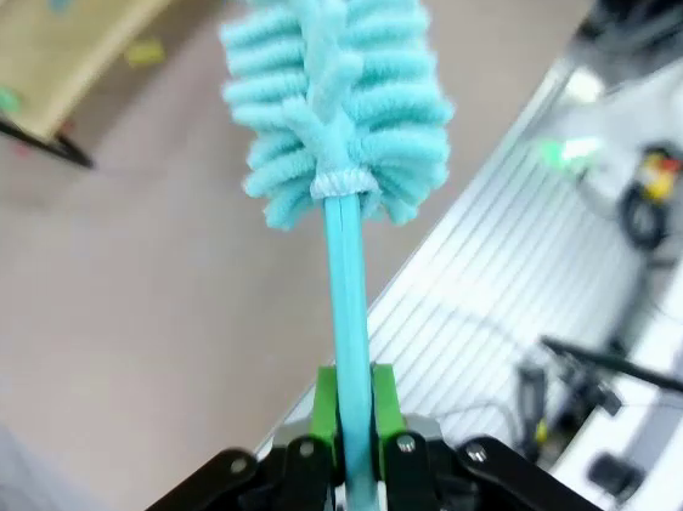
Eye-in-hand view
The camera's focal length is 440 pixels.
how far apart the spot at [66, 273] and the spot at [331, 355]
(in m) 0.366 m
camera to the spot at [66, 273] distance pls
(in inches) 19.4 in
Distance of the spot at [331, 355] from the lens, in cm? 56.4 cm
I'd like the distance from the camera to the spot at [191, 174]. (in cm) 52.2 cm
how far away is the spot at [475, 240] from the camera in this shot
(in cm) 75.3 cm
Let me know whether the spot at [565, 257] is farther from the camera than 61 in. no
